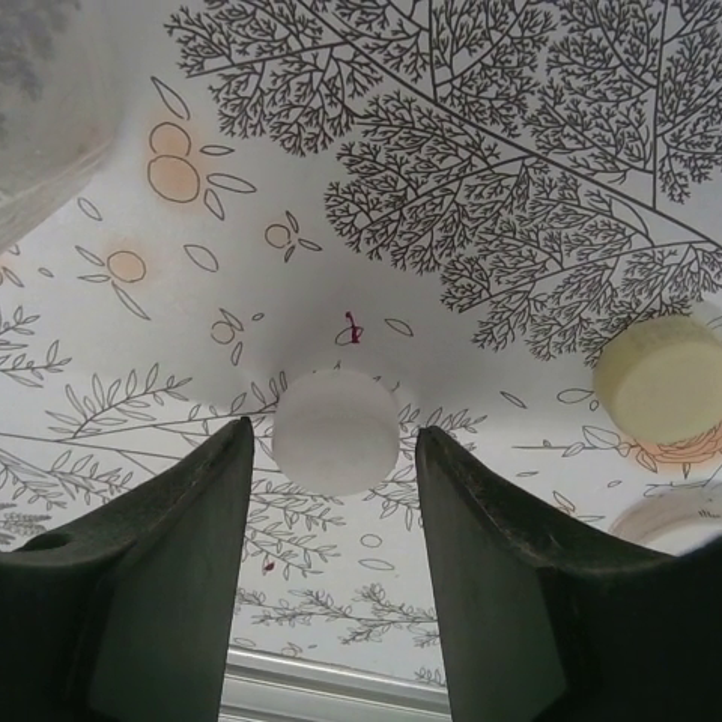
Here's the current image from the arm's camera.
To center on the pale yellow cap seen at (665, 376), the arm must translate right.
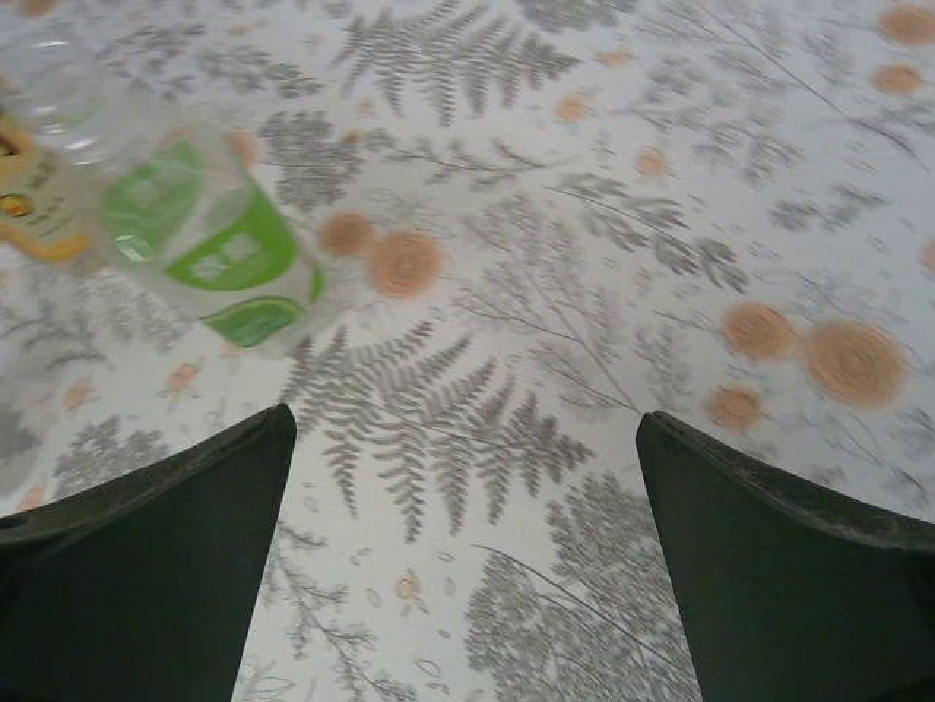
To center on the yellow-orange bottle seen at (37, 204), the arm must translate left.
